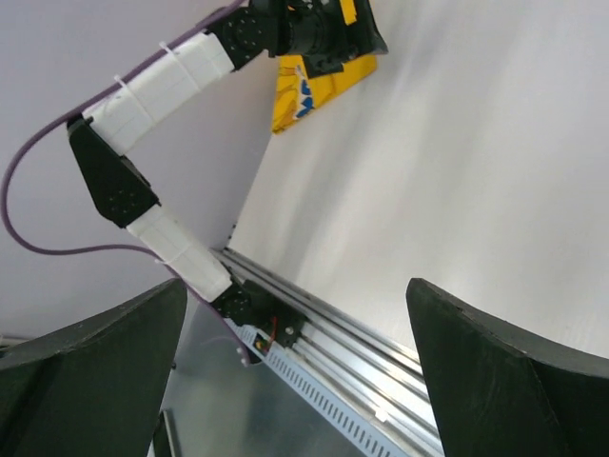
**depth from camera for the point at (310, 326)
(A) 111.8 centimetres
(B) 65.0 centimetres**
(B) 65.0 centimetres

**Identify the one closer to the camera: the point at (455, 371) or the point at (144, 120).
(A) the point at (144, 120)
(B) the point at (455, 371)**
(B) the point at (455, 371)

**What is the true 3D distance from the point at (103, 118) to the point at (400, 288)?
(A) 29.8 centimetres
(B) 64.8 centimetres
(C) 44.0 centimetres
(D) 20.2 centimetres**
(C) 44.0 centimetres

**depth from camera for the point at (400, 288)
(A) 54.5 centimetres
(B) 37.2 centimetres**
(A) 54.5 centimetres

